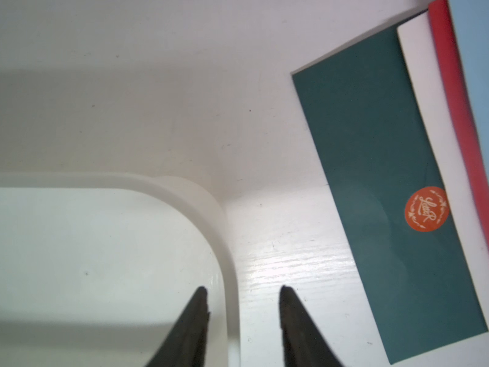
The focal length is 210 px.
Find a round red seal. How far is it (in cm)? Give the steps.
Pixel: (428, 208)
Edges: (421, 188), (431, 231)
Apparent size = √((431 - 421)² + (231 - 188)²) = 44 px
Physical size ≈ 2.9 cm
Depth = focal length · physical size / apparent size = 210 · 2.9 / 44 = 13.8 cm
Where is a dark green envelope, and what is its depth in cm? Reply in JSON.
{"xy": [354, 90], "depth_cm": 13.1}
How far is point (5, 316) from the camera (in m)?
0.169
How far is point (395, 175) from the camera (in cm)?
13.9
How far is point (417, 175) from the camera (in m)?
0.138
